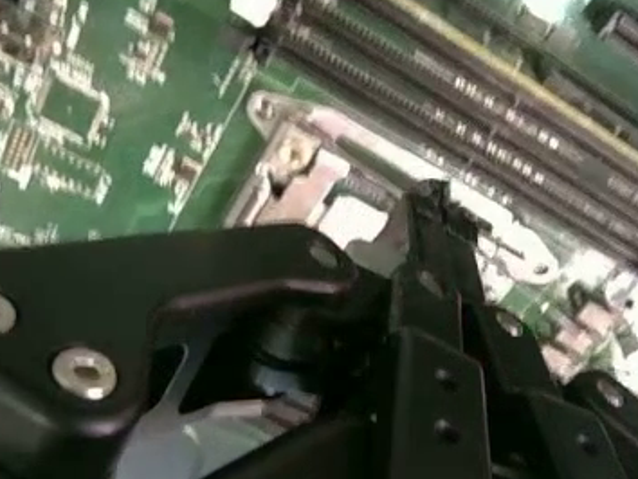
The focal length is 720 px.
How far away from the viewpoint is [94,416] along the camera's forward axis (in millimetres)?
69

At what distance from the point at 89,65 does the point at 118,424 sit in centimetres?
14.6

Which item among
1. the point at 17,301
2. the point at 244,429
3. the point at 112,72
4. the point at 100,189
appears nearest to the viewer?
the point at 17,301

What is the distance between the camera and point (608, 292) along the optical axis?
0.215 meters

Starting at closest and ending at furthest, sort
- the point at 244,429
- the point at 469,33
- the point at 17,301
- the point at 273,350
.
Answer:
the point at 17,301
the point at 273,350
the point at 469,33
the point at 244,429

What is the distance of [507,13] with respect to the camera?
174 millimetres

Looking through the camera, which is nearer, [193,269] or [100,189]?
[193,269]

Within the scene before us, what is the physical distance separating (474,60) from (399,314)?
94 mm

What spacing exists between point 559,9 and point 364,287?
9.8 centimetres

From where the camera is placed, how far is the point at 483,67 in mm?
179

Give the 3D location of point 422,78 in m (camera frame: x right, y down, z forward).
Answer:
(0.027, -0.041, 0.182)

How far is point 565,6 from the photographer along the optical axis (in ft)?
0.563

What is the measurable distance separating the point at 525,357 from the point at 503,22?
0.095m

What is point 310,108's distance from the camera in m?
0.192

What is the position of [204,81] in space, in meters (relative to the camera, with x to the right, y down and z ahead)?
(-0.030, -0.042, 0.194)

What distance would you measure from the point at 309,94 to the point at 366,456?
0.417ft

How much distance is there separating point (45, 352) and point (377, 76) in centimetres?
13.0

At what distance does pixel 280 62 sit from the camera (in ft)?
0.609

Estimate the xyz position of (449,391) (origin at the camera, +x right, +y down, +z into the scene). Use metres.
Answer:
(0.017, 0.020, 0.090)

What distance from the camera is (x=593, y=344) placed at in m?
0.226

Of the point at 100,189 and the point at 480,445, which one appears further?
the point at 100,189

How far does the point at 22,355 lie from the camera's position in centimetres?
7.2

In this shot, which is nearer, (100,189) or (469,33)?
(469,33)
